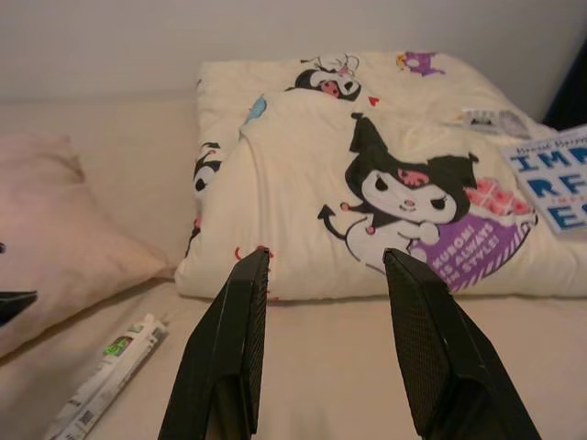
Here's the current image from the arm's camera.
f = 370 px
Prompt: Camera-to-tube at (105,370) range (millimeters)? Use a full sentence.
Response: The estimated depth of the tube at (105,370) from the camera is 368 millimeters.

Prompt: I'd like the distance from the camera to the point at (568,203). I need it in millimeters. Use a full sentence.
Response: The distance between the lens and the point at (568,203) is 443 millimeters.

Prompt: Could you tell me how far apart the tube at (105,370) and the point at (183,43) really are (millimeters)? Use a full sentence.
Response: From the tube at (105,370) to the point at (183,43) it is 717 millimeters.

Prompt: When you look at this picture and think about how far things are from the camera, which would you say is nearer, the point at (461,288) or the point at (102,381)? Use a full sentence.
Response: The point at (461,288) and the point at (102,381) differ in depth, and the closer of them is the point at (102,381).

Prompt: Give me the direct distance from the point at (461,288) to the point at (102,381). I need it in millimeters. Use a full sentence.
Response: distance from the point at (461,288) to the point at (102,381) is roughly 389 millimeters

